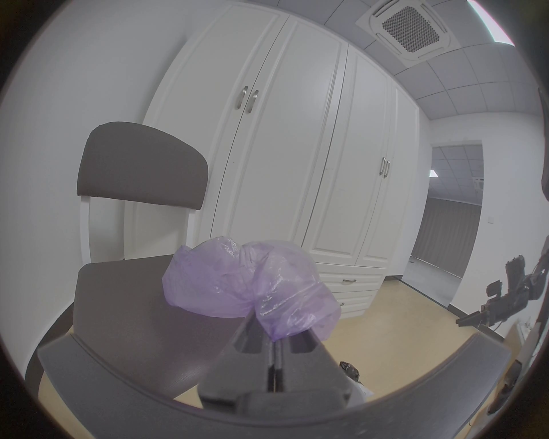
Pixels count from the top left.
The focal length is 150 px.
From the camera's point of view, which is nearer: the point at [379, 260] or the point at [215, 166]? The point at [215, 166]
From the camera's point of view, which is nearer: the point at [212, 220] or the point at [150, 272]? The point at [150, 272]
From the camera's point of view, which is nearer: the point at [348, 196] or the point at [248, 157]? The point at [248, 157]
